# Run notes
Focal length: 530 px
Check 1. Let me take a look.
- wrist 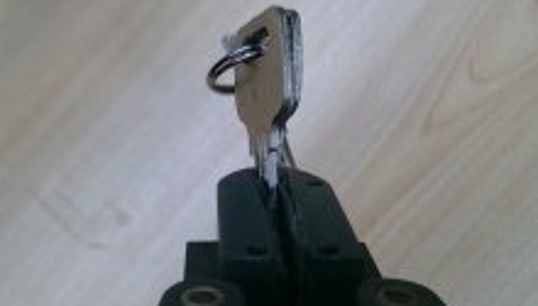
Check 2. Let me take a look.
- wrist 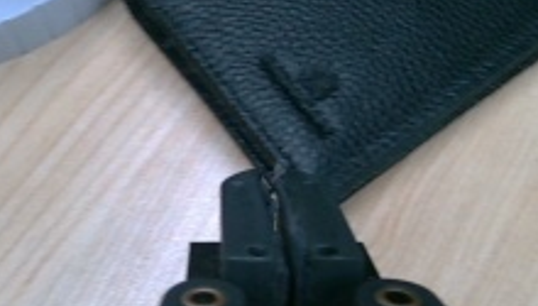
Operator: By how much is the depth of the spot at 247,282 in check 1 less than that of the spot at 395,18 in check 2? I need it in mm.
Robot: 76 mm.
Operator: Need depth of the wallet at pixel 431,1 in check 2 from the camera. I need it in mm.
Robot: Roughly 158 mm.
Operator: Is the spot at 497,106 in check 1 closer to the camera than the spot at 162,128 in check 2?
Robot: No.
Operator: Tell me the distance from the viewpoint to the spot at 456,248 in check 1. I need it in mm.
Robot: Roughly 221 mm.
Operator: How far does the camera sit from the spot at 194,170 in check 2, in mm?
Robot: Roughly 146 mm.
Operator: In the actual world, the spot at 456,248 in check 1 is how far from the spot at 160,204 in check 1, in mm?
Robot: Roughly 123 mm.
